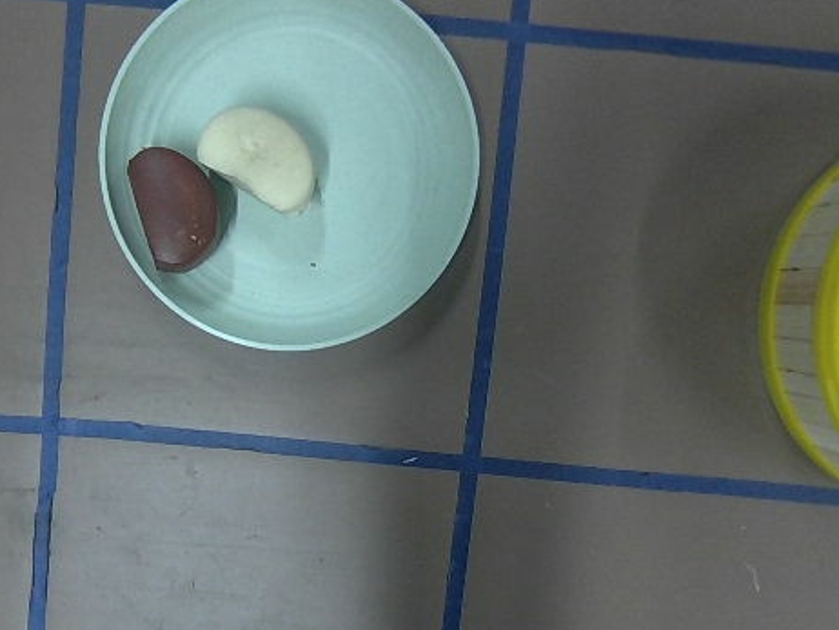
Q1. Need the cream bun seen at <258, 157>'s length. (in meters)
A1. 0.063 m

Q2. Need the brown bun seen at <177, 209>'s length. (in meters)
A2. 0.063 m

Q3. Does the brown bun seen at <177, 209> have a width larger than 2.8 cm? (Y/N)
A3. Y

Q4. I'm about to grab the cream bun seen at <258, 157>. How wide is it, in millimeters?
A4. 42 mm

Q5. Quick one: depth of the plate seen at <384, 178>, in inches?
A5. 18.3 in

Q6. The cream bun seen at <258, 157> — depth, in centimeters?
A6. 42.7 cm

